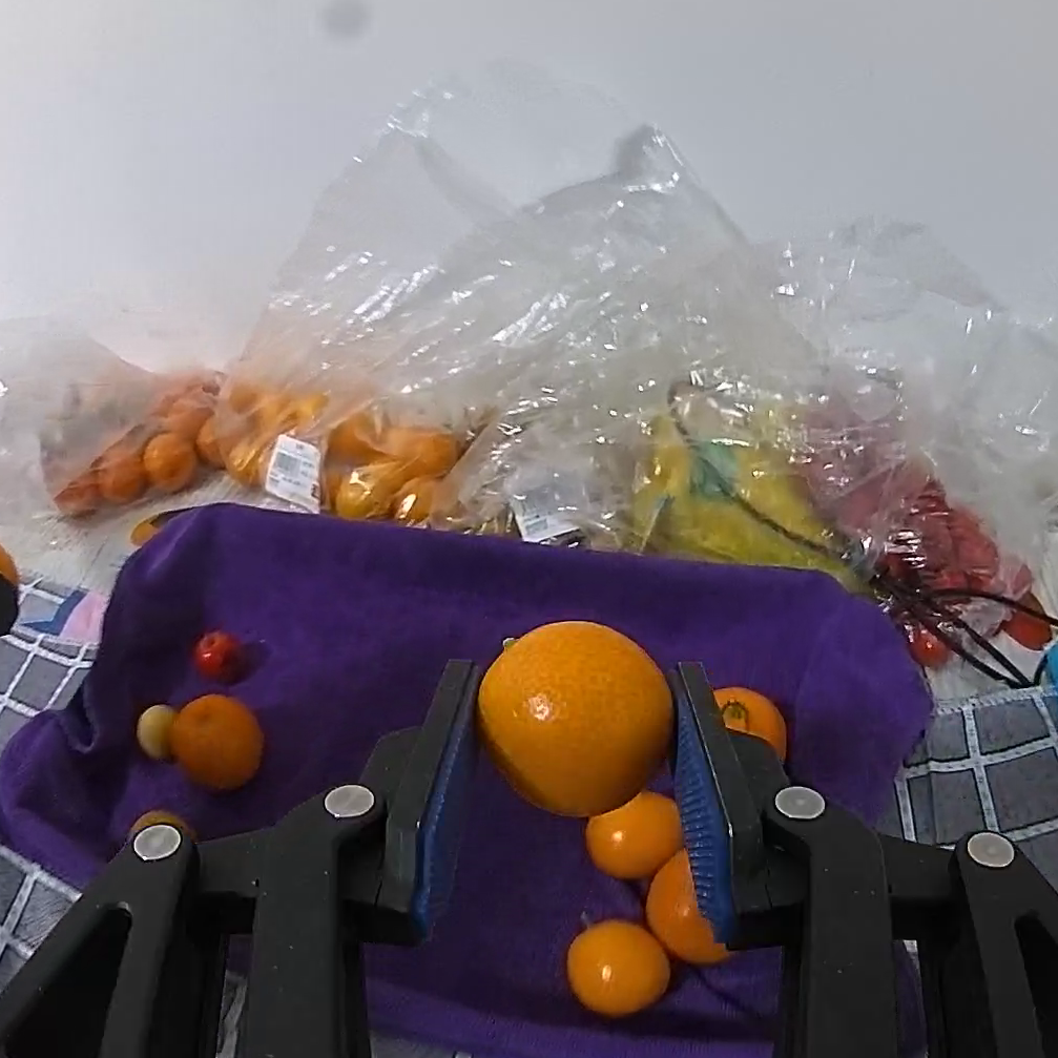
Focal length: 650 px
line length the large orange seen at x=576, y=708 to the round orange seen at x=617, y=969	12.8 cm
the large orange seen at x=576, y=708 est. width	3.2 cm
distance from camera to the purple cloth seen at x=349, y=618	30.4 cm
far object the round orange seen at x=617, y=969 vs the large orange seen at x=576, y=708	The round orange
